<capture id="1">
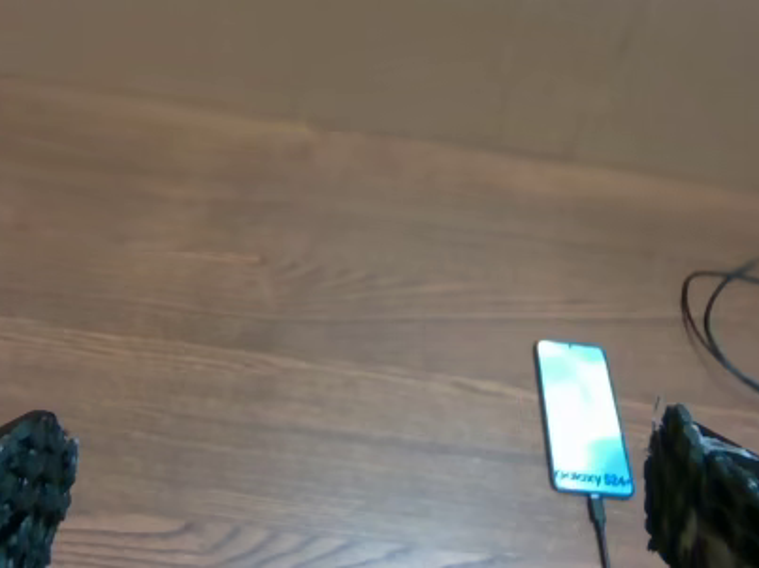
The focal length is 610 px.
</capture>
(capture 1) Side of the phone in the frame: right.
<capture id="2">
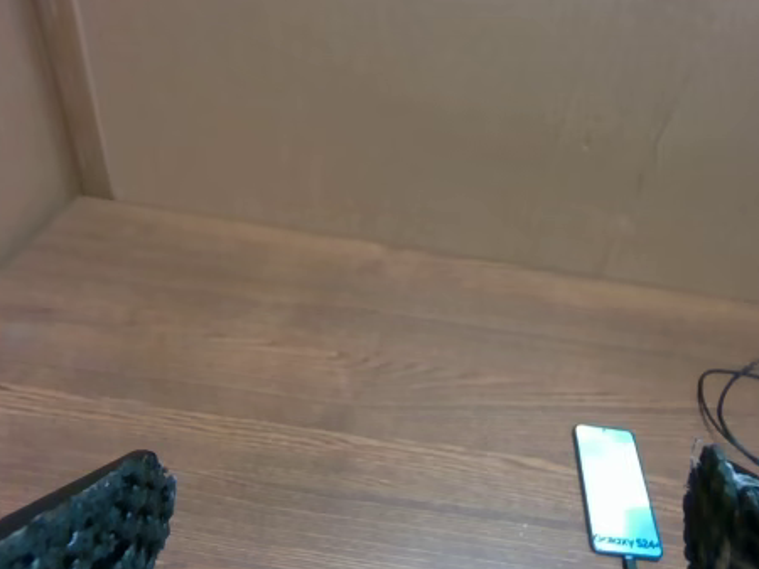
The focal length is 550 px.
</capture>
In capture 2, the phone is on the right.
